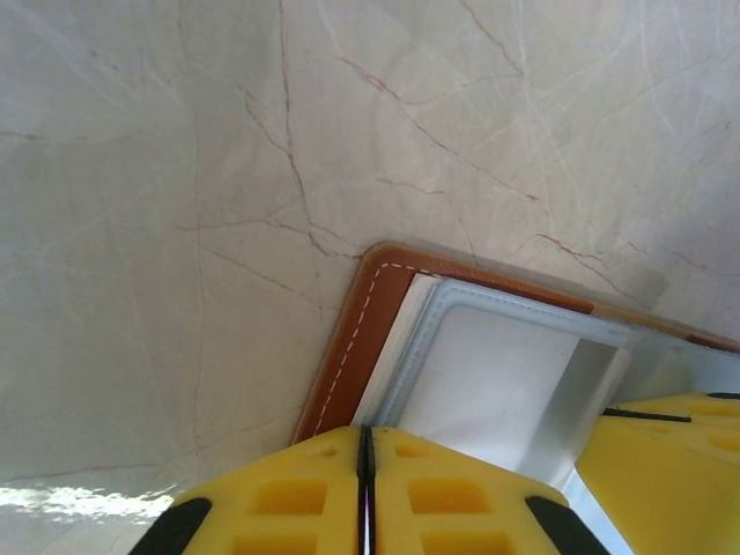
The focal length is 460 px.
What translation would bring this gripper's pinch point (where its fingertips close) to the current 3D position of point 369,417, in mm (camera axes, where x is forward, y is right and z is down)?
(1, 0, -6)

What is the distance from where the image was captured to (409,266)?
0.083m

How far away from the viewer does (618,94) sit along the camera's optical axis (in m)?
0.086

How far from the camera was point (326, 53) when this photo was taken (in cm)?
6.4

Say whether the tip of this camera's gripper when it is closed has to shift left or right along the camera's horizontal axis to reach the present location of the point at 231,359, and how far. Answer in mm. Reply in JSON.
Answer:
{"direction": "left", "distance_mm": 23}

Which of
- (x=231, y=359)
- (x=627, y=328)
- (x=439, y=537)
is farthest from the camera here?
(x=627, y=328)

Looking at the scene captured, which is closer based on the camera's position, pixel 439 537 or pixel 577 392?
pixel 439 537

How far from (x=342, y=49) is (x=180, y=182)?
3.0 cm

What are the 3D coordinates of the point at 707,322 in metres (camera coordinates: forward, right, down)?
(0.132, 0.101, 0.013)

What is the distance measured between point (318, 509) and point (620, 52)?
0.095 m

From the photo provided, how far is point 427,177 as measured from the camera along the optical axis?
0.078m

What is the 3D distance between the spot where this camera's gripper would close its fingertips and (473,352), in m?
0.031

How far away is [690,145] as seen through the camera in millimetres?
99

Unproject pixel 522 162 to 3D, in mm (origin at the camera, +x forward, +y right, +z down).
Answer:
(84, 30, -22)

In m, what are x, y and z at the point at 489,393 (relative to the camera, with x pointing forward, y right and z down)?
(0.104, 0.029, 0.026)

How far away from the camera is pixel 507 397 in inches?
4.19

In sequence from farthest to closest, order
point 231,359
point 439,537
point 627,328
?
point 627,328, point 231,359, point 439,537

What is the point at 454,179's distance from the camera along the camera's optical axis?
0.080 m

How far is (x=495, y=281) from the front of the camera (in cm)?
9.3

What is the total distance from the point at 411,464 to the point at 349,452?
1.1 centimetres

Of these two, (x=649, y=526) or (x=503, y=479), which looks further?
(x=649, y=526)

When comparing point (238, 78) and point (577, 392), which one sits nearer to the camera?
point (238, 78)

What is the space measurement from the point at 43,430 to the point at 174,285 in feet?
0.103

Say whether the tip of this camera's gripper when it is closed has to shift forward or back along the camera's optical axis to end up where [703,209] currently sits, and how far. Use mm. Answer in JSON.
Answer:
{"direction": "forward", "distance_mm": 18}

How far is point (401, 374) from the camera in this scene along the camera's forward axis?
0.303ft

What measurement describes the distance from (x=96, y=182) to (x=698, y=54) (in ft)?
0.366
